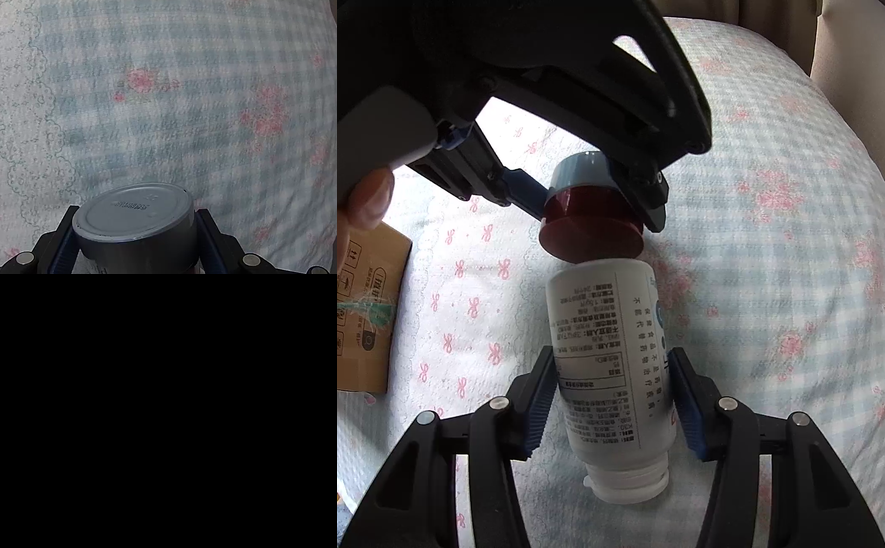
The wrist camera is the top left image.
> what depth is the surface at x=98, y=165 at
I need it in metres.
0.132
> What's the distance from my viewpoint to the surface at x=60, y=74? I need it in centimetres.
11.7
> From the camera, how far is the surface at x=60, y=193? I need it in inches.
4.9
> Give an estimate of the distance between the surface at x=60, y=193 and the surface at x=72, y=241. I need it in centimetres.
4.2
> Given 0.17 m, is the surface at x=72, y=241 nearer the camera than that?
yep
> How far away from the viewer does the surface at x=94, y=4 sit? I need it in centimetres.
11.8
